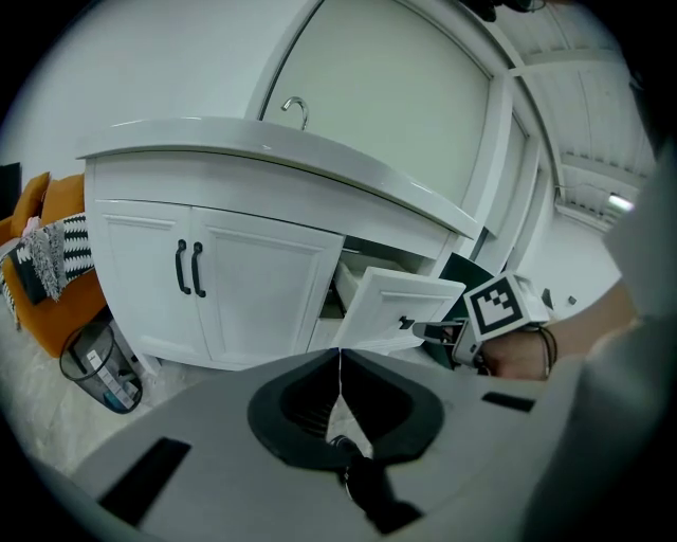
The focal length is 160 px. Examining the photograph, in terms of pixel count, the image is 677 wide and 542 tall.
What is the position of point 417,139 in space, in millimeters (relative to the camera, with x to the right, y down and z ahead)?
(515, -858, 803)

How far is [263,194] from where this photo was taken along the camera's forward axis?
0.239 meters

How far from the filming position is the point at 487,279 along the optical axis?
513 millimetres

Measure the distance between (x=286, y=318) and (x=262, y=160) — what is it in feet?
1.107

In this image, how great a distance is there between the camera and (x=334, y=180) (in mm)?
258

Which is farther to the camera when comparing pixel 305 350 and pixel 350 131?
pixel 350 131

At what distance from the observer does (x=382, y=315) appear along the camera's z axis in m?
0.288

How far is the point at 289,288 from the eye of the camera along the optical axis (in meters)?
0.339

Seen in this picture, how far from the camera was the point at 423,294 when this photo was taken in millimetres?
284

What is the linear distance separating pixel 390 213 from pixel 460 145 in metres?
1.322

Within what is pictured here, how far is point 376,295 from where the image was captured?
9.81 inches

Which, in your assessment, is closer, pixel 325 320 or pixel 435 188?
pixel 325 320

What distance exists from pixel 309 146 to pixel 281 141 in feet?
0.130

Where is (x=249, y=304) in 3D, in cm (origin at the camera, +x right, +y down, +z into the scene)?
(-20.2, 7.6, 33.1)

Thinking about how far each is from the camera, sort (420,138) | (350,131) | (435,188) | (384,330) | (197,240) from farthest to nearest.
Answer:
(435,188)
(420,138)
(350,131)
(384,330)
(197,240)

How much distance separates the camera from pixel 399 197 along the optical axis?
26.4cm

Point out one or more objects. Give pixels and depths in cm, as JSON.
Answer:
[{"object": "drawer", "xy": [398, 308], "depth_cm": 29.0}]

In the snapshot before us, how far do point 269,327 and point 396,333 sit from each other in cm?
31.2
